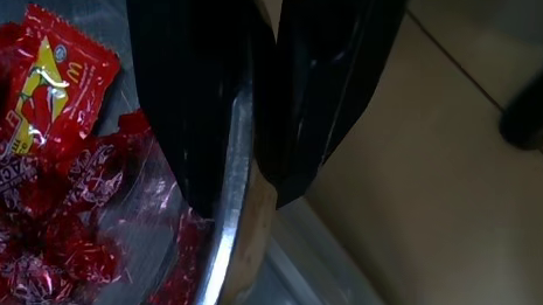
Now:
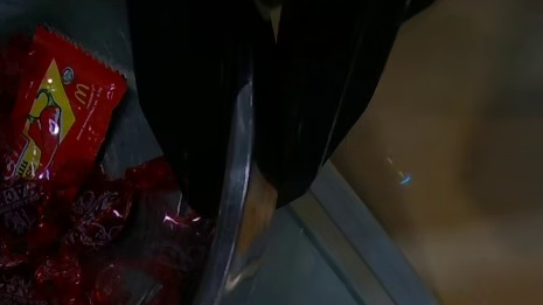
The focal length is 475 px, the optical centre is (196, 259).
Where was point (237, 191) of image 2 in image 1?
moved
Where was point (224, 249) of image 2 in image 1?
moved
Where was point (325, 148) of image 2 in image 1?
on the gripper
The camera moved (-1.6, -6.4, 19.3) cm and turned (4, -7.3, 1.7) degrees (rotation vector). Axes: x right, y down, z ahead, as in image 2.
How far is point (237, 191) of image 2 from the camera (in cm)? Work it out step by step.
In image 1: it moved, so can't triangulate
Estimated depth ≈ 7.0 cm
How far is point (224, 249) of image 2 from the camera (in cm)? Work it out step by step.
In image 1: it moved, so can't triangulate
Estimated depth ≈ 7.2 cm
